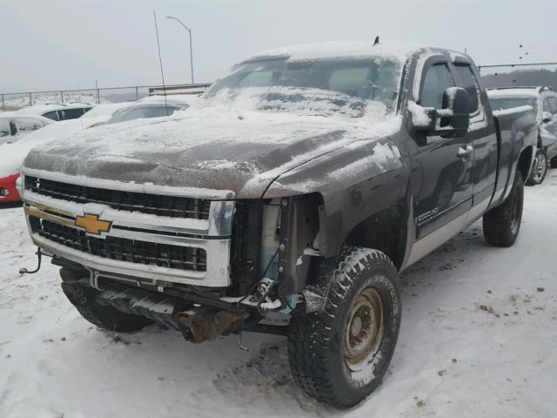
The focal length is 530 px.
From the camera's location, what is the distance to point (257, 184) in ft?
7.71

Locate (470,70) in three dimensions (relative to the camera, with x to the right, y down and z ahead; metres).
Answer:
(1.72, -1.25, 4.77)

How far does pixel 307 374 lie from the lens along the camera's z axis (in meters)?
2.72

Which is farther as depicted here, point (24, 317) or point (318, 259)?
point (24, 317)

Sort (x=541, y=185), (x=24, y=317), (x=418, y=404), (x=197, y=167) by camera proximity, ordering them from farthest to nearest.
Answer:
1. (x=541, y=185)
2. (x=24, y=317)
3. (x=418, y=404)
4. (x=197, y=167)

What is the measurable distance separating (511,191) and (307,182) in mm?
3820

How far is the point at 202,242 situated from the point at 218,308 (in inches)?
16.7

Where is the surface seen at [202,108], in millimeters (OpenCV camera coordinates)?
(-601, -793, 4191)

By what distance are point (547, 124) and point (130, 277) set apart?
1008 centimetres

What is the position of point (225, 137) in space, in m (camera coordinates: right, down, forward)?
(-0.29, -0.39, 2.90)

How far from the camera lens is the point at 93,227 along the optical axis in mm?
2654

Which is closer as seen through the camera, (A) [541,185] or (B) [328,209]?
(B) [328,209]

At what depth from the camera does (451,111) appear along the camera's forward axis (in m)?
3.48

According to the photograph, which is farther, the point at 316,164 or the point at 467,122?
the point at 467,122

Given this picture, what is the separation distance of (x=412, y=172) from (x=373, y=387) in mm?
1319

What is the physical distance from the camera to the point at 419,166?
11.3ft

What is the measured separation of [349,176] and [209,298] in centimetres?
92

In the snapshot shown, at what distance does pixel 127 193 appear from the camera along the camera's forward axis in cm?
259

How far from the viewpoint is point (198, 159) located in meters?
2.54

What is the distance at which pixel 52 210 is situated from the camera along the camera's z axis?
2.91 m

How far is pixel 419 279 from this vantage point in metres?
4.91

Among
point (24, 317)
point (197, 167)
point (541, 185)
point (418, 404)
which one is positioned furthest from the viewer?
point (541, 185)

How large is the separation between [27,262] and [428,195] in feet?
13.3
